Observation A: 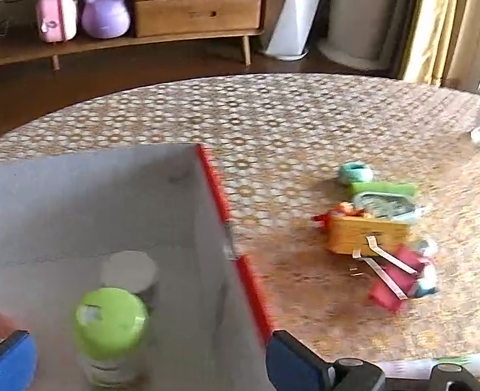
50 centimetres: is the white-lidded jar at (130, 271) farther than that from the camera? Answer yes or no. no
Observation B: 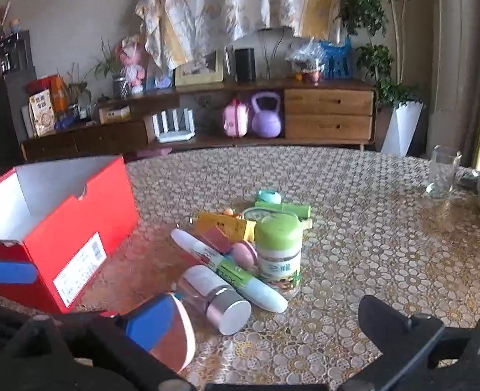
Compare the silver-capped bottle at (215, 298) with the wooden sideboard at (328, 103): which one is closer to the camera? the silver-capped bottle
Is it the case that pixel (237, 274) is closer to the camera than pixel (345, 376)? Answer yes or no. no
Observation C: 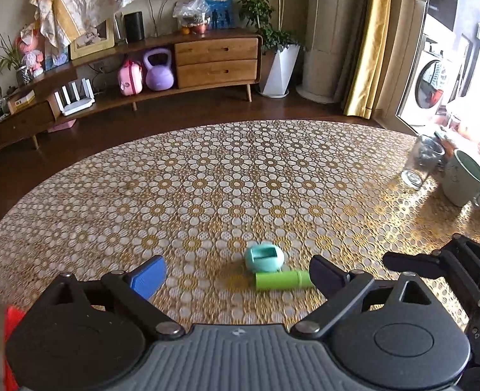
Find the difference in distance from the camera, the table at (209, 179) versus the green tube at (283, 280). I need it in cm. 10.9 centimetres
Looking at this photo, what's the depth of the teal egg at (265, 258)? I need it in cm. 21.5 centimetres
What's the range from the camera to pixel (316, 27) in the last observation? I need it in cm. 121.8 centimetres
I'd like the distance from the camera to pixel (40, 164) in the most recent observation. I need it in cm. 111.5 centimetres
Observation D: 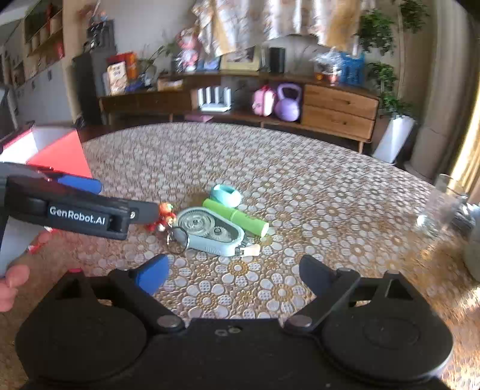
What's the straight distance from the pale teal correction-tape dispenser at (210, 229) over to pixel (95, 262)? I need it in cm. 13.5 centimetres
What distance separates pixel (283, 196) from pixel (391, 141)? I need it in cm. 141.6 centimetres
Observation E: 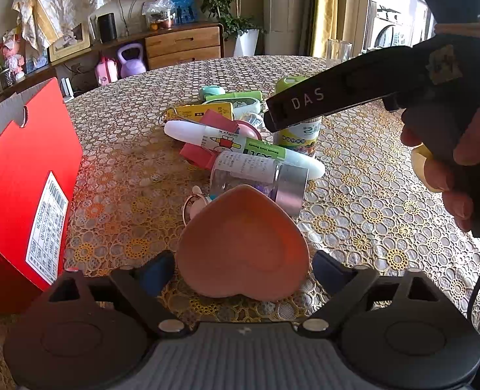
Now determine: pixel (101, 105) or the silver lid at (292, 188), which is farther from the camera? pixel (101, 105)
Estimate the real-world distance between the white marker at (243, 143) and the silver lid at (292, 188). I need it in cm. 5.5 centimetres
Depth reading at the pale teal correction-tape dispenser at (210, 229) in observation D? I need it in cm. 22.8 centimetres
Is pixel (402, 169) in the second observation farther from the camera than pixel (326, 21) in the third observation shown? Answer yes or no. no
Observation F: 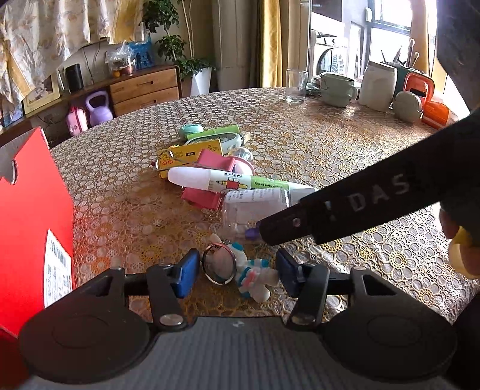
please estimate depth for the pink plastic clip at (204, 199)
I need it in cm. 18.6 centimetres
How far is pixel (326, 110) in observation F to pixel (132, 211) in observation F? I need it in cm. 44.7 centimetres
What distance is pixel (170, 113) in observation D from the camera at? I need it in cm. 170.7 centimetres
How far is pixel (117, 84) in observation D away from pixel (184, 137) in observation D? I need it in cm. 201.3 centimetres
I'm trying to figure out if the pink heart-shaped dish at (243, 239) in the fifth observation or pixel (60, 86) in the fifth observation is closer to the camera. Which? the pink heart-shaped dish at (243, 239) in the fifth observation
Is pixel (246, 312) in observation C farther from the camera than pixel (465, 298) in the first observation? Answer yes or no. no
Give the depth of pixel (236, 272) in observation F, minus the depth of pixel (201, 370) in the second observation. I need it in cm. -8.4 centimetres
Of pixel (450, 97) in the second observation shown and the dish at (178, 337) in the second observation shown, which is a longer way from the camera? pixel (450, 97) in the second observation shown
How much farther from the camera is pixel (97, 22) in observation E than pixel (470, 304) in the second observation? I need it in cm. 91.9 centimetres
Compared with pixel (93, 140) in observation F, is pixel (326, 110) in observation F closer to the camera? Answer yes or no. no
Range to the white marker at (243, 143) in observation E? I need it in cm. 18.8 centimetres
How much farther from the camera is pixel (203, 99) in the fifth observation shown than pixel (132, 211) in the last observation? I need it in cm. 12.1 centimetres
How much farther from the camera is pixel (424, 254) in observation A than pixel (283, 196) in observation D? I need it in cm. 10.2 centimetres
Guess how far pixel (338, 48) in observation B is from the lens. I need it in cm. 172.2 centimetres
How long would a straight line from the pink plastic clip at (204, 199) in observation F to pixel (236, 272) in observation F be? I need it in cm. 7.4 centimetres
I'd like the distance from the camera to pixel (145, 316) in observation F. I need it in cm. 12.9 centimetres
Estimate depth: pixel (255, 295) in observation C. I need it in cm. 21.1 centimetres
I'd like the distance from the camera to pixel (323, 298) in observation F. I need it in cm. 7.0 centimetres
